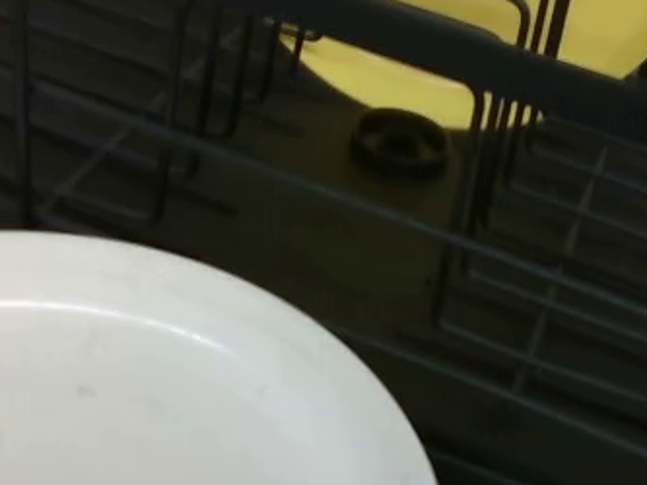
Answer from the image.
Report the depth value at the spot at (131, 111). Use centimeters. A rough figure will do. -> 43 centimeters.
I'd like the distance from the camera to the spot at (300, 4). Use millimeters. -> 265 millimeters.
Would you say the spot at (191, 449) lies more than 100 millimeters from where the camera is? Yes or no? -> Yes.
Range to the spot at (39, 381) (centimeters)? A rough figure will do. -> 31 centimeters.
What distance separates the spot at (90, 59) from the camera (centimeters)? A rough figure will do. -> 46 centimeters.
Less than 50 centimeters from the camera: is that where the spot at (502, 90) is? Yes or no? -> Yes.
